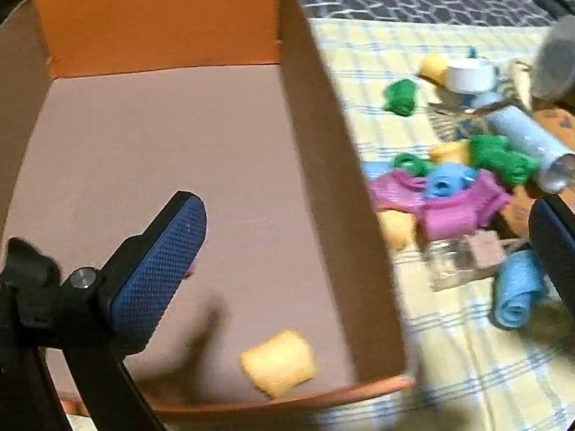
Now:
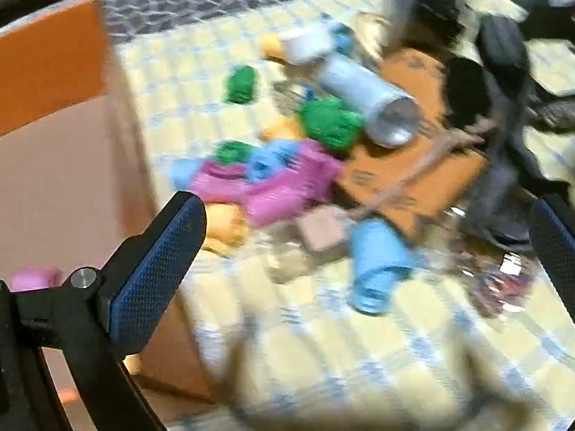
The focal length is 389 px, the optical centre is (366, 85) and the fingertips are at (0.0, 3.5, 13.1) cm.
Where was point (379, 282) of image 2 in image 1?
[523, 303]
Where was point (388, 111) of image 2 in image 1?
[558, 163]
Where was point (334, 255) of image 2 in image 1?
[486, 274]
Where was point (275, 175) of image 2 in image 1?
[454, 196]
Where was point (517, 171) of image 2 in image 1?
out of view
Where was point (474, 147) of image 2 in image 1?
out of view
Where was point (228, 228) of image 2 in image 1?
[406, 235]
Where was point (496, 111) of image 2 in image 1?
out of view
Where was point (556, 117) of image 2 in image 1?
out of view
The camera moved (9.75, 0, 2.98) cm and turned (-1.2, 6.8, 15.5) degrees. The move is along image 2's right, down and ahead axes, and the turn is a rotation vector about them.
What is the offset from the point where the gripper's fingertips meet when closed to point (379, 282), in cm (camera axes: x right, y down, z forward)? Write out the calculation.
Match in image 1: (523, 303)
Lens distortion: too large to triangulate
Estimated depth ≈ 18.2 cm
Right of the camera ≈ 0.7 cm
Down from the camera ≈ 10.2 cm
Offset = (right, down, depth) - fingertips = (0.7, 10.2, 18.2) - (0.0, 3.5, 13.1) = (0.7, 6.7, 5.1) cm
Between the fingers? no
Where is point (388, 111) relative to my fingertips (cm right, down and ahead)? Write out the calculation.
Match in image 1: (558, 163)
Lens distortion: too large to triangulate
Estimated depth ≈ 21.8 cm
Right of the camera = (x - centre x) · depth / focal length = (388 - 366) · 21.8 / 389 = 1.2 cm
Down from the camera = (y - centre y) · depth / focal length = (111 - 85) · 21.8 / 389 = 1.5 cm
Offset = (right, down, depth) - fingertips = (1.2, 1.5, 21.8) - (0.0, 3.5, 13.1) = (1.2, -2.0, 8.7) cm
Between the fingers? no
